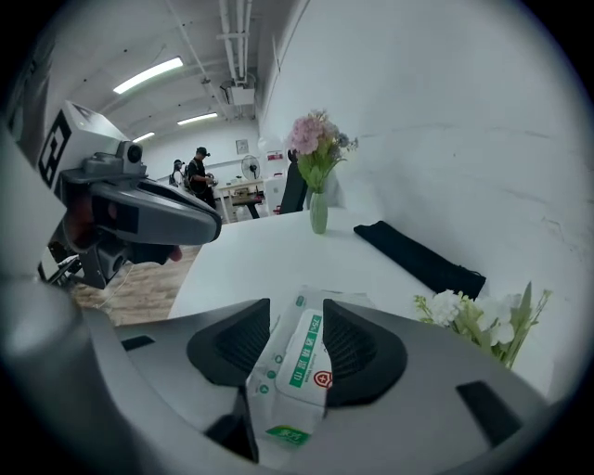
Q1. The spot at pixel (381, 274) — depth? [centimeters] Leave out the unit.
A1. 26.9

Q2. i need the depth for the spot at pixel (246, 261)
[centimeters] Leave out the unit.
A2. 34.2

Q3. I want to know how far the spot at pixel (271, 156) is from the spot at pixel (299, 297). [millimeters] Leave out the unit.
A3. 1641

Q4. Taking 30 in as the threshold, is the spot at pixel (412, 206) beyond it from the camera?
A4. Nope.

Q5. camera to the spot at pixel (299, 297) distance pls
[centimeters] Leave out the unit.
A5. 21.4

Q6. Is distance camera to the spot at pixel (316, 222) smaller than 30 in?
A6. Yep.

